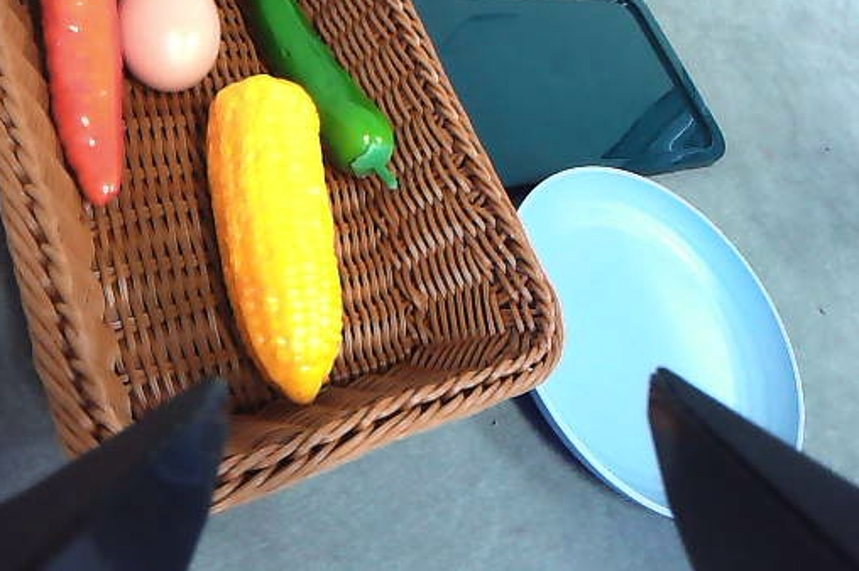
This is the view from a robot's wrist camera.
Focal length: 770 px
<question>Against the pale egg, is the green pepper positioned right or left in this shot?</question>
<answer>Right</answer>
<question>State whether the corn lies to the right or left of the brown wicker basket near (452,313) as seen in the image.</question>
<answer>Left</answer>
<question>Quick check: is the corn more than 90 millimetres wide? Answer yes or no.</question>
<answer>No</answer>
